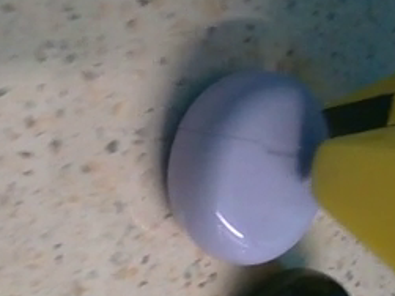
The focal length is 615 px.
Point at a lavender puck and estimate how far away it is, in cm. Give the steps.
Location: (242, 185)
Endpoints: (231, 262), (258, 71)
Size in pixels = sqrt((258 - 231)^2 + (262 - 71)^2) = 193 px
Physical size: about 4.7 cm
Depth = focal length * physical size / size in pixels = 615 * 4.7 / 193 = 15.0 cm
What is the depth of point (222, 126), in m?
0.139
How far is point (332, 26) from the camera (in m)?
0.186
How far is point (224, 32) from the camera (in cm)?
15.8
